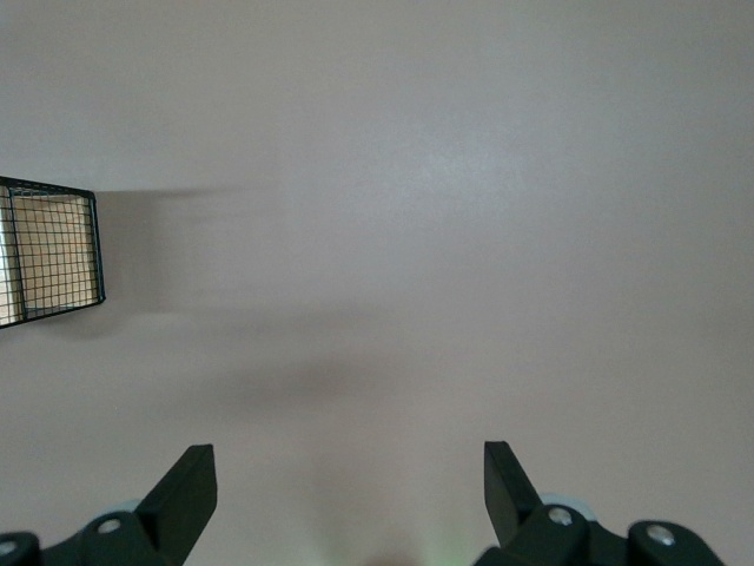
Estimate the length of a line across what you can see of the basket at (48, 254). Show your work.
Physical span ≈ 16.3 cm
Edges: (52, 184), (52, 315)
Apparent span = 315 − 184 = 131 px
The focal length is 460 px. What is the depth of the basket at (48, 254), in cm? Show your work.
Depth = focal length × physical span / apparent span = 460 × 16.3 / 131 = 57.2 cm
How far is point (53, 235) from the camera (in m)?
0.557
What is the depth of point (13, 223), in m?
0.487
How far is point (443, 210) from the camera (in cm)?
62.7
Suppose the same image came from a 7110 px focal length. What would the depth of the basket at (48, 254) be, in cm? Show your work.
Depth = focal length × physical span / apparent span = 7110 × 16.3 / 131 = 884.7 cm
